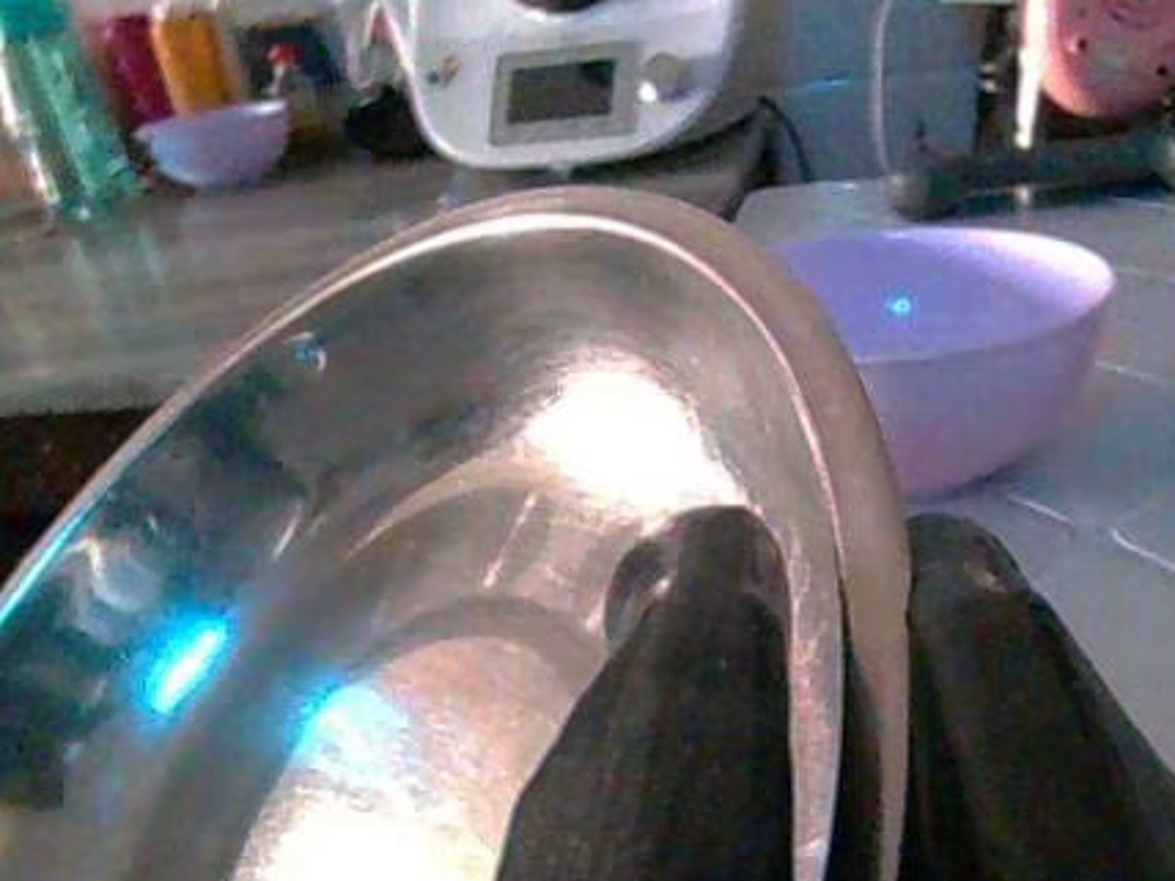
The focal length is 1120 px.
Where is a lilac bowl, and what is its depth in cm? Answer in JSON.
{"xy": [223, 146], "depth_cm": 101.9}
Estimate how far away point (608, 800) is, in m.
0.064
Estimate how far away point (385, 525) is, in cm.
18.1
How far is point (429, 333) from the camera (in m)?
0.165
